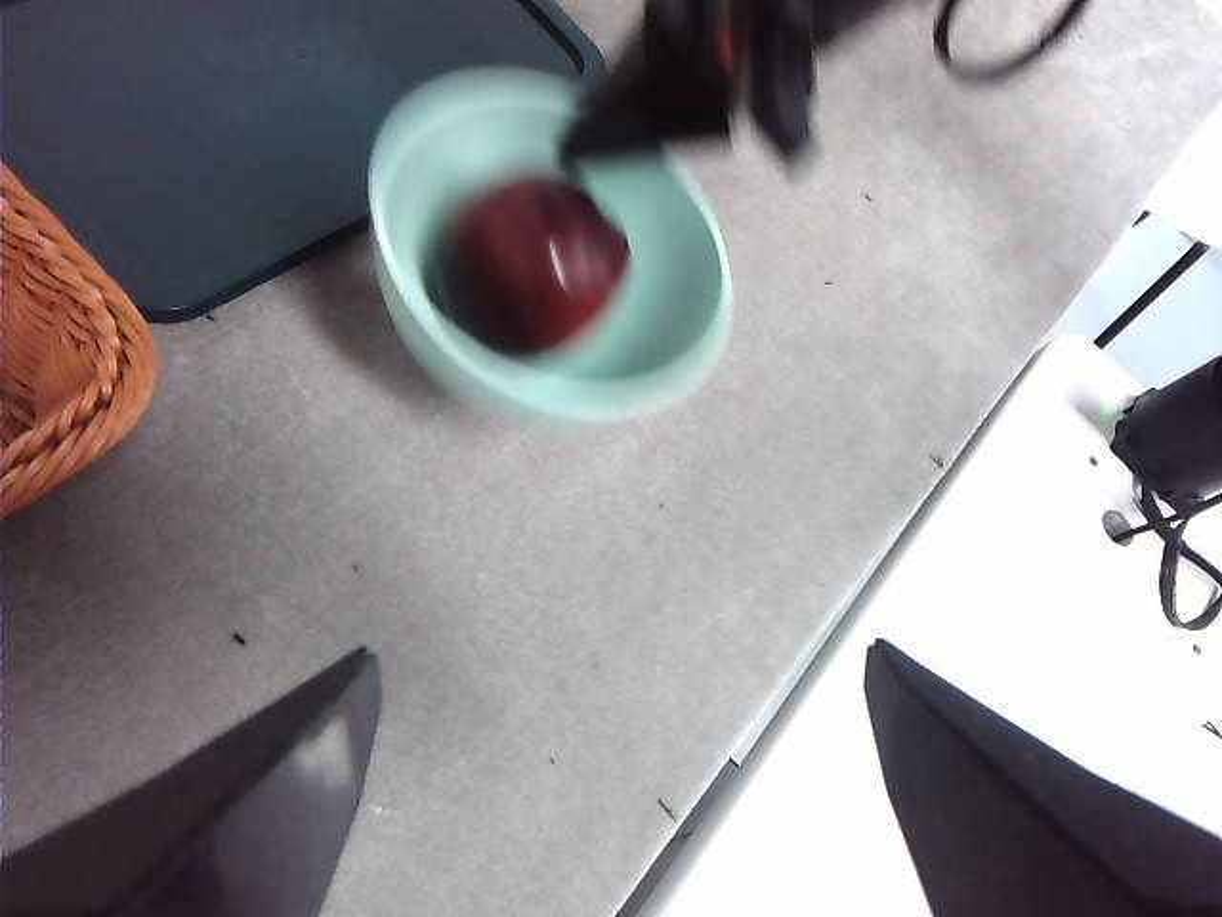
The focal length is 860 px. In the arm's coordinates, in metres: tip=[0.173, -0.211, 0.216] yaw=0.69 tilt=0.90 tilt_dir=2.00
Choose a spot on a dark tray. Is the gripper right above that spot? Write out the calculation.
Dark tray: at (193, 134)
Going straight down, the gripper lands at: (446, 824)
Offset right in the picture: about -0.125 m
Offset up in the picture: about 0.249 m
Picture right, in the arm's axes = (cos(yaw), sin(yaw)) = (cos(0.69), sin(0.69)) = (0.771, 0.637)
Picture up, in the arm's axes = (-sin(yaw), cos(yaw)) = (-0.637, 0.771)
Move = offset right * picture right + offset up * picture up = -0.125 * (0.771, 0.637) + 0.249 * (-0.637, 0.771) = (-0.255, 0.112) m
Goal = tip + move = (0.173, -0.211) + (-0.255, 0.112) = (-0.082, -0.099) m
Length of the move = sqrt((-0.255)^2 + 0.112^2) = 0.279 m
Lined up (within 0.02 m)? 0.279 >= 0.02, so no
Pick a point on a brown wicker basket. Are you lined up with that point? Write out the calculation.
Brown wicker basket: at (79, 358)
Going straight down, the gripper lands at: (446, 824)
Offset right in the picture: about -0.124 m
Offset up in the picture: about 0.114 m
Picture right, in the arm's axes = (cos(yaw), sin(yaw)) = (cos(0.69), sin(0.69)) = (0.771, 0.637)
Picture up, in the arm's axes = (-sin(yaw), cos(yaw)) = (-0.637, 0.771)
Move = offset right * picture right + offset up * picture up = -0.124 * (0.771, 0.637) + 0.114 * (-0.637, 0.771) = (-0.168, 0.009) m
Goal = tip + move = (0.173, -0.211) + (-0.168, 0.009) = (0.005, -0.202) m
Length of the move = sqrt((-0.168)^2 + 0.009^2) = 0.168 m
Lined up (within 0.02 m)? 0.168 >= 0.02, so no
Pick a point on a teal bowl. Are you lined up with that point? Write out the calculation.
Teal bowl: at (478, 128)
Going straight down, the gripper lands at: (446, 824)
Offset right in the picture: about -0.019 m (measured in the arm's xy plane; from this camera angle, the point appears right of the landing spot)
Offset up in the picture: about 0.243 m
Picture right, in the arm's axes = (cos(yaw), sin(yaw)) = (cos(0.69), sin(0.69)) = (0.771, 0.637)
Picture up, in the arm's axes = (-sin(yaw), cos(yaw)) = (-0.637, 0.771)
Move = offset right * picture right + offset up * picture up = -0.019 * (0.771, 0.637) + 0.243 * (-0.637, 0.771) = (-0.169, 0.175) m
Goal = tip + move = (0.173, -0.211) + (-0.169, 0.175) = (0.004, -0.036) m
Length of the move = sqrt((-0.169)^2 + 0.175^2) = 0.243 m
Lined up (within 0.02 m)? 0.243 >= 0.02, so no
